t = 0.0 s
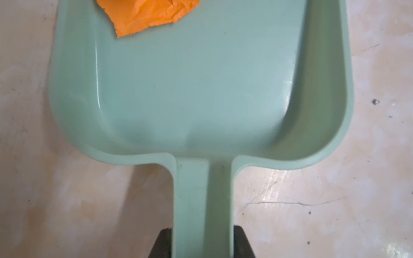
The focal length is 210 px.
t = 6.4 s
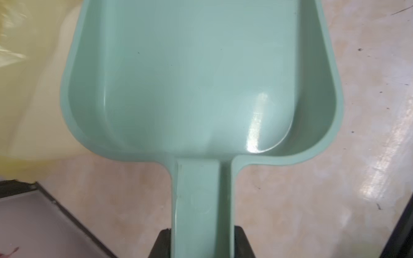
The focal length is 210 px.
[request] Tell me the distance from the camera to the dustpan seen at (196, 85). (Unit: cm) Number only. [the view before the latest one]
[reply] 12
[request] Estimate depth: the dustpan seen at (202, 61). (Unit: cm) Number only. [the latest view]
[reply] 14
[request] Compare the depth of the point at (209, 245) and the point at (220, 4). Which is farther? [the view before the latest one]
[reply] point at (220, 4)
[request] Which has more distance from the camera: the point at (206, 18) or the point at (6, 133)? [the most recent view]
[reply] point at (6, 133)
